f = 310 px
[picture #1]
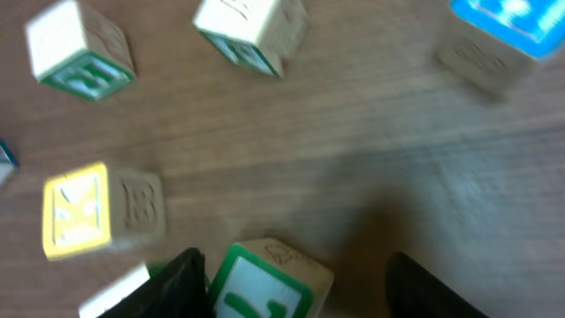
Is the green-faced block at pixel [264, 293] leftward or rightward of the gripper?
Left
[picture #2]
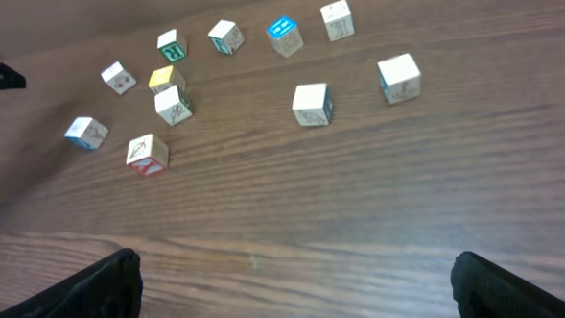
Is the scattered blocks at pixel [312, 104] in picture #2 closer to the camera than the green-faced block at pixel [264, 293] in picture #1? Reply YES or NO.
NO
